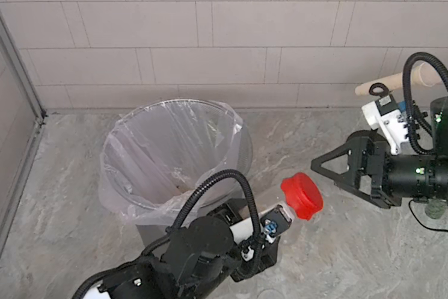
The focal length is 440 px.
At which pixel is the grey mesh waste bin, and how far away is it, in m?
(154, 156), 0.895 m
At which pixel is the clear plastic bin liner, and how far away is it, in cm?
(153, 156), 88.9 cm
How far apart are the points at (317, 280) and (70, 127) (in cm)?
74.3
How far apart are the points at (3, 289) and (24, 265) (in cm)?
5.9
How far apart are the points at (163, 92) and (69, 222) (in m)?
0.427
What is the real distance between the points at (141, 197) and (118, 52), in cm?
54.1
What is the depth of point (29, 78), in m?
1.162
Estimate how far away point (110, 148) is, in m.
0.789
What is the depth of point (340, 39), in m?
1.102
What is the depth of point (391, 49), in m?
1.122
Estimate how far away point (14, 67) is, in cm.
111.0
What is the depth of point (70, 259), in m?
0.940
